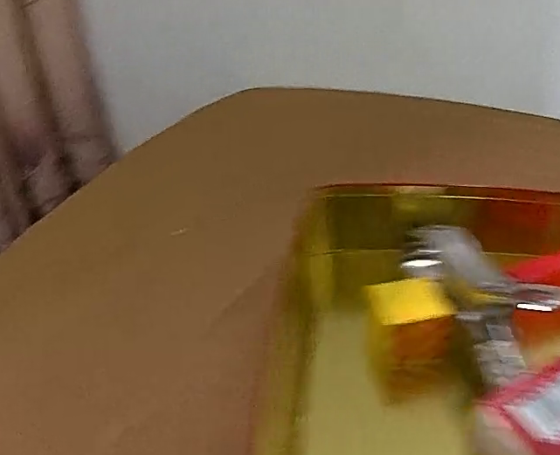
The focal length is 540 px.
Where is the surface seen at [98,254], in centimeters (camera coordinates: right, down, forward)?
(-13.9, 1.4, 39.6)

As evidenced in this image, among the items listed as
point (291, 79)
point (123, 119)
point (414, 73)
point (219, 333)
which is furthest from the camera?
point (123, 119)

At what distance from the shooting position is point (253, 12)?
65.8 centimetres

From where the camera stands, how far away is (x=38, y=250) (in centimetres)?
42.6

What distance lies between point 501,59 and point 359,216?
33.5 cm

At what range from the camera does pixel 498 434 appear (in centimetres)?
16.3

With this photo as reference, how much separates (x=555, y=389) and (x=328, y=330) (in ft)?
0.431

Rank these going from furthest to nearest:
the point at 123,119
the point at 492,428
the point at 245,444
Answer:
the point at 123,119, the point at 245,444, the point at 492,428

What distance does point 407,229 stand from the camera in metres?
0.312

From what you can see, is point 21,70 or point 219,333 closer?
point 219,333

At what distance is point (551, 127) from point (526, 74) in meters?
0.076

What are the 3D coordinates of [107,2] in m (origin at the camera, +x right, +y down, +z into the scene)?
(-0.279, -0.364, 0.766)

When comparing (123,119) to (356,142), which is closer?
(356,142)

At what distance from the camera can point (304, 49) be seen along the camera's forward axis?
0.651 metres

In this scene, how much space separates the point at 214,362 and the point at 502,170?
10.95 inches

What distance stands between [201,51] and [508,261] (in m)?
0.567

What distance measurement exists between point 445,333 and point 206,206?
0.790 feet

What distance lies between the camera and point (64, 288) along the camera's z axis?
1.208ft

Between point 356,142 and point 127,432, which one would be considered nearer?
point 127,432

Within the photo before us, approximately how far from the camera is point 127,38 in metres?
0.786

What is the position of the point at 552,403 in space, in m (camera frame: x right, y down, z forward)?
(0.094, 0.059, 0.162)

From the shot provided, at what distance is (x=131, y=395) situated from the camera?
0.269 metres

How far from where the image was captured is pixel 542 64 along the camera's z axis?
0.504 m
